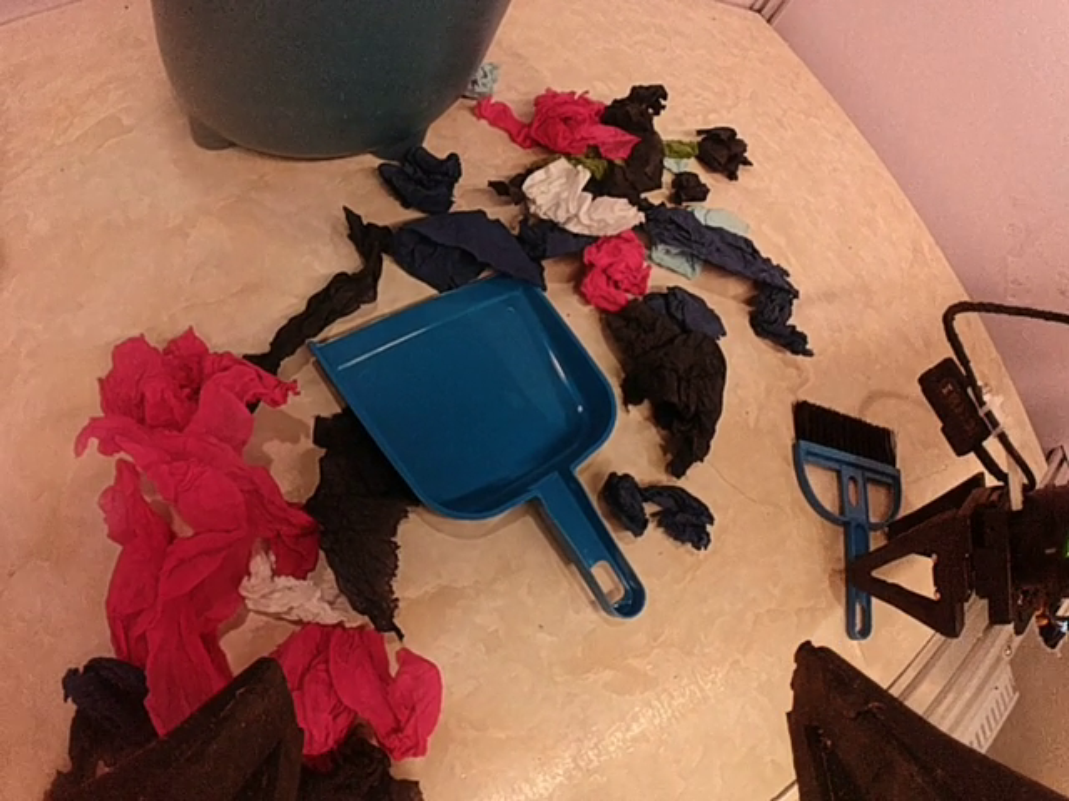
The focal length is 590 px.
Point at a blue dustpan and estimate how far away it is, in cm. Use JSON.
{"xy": [468, 401], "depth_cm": 28.8}
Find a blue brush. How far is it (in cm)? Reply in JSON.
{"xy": [849, 484], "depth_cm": 36.0}
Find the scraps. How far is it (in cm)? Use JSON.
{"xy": [184, 501], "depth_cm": 18.0}
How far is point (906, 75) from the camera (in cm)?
57.9
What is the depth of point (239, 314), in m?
0.27
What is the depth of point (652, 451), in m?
0.32
